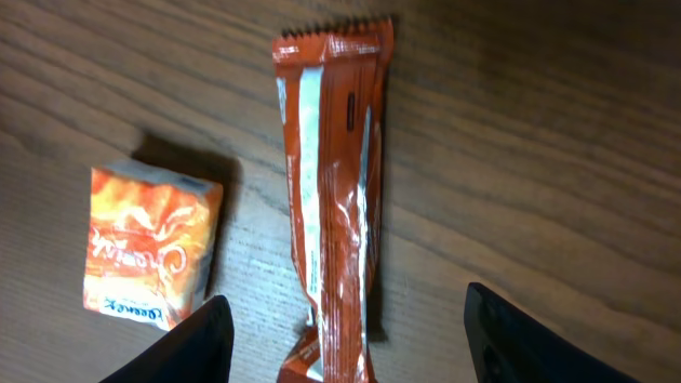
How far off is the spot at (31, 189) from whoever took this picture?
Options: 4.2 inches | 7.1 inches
7.1 inches
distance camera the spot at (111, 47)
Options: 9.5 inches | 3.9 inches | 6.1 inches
6.1 inches
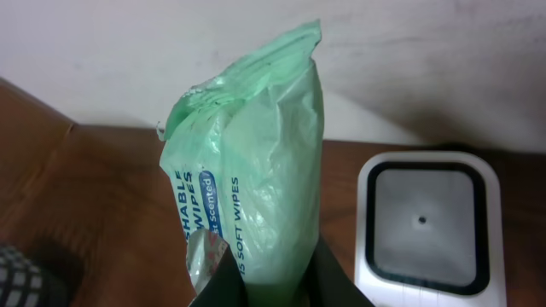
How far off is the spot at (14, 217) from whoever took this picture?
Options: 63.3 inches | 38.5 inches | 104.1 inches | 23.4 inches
23.4 inches
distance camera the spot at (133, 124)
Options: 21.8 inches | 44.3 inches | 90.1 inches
21.8 inches
